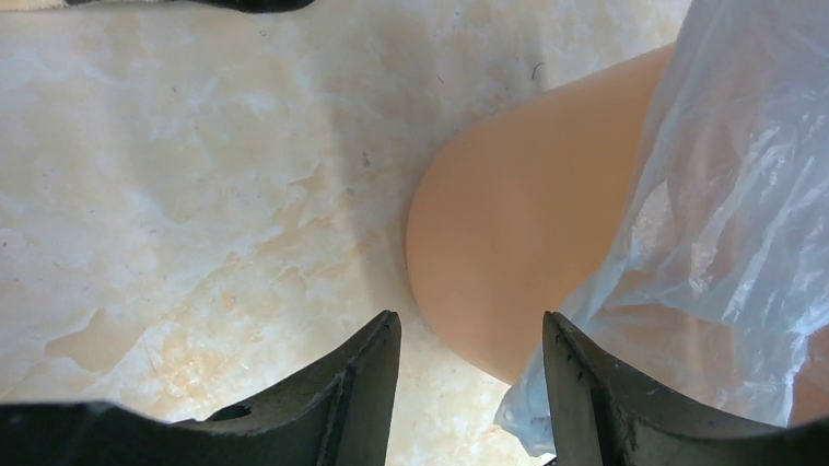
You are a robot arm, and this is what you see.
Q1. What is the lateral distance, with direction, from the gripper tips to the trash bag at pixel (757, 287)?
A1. 7.2 cm right

